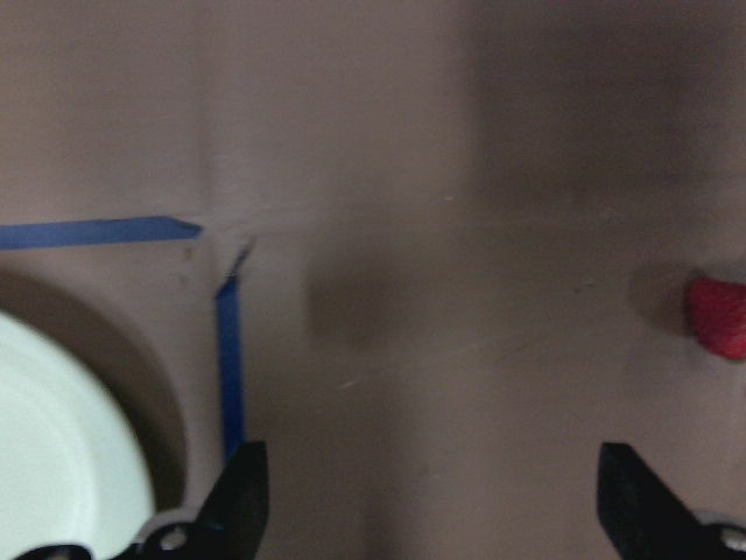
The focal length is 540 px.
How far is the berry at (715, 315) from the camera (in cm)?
23.4
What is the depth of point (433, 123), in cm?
20.8
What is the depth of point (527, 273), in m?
0.223
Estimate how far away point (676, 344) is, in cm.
23.4
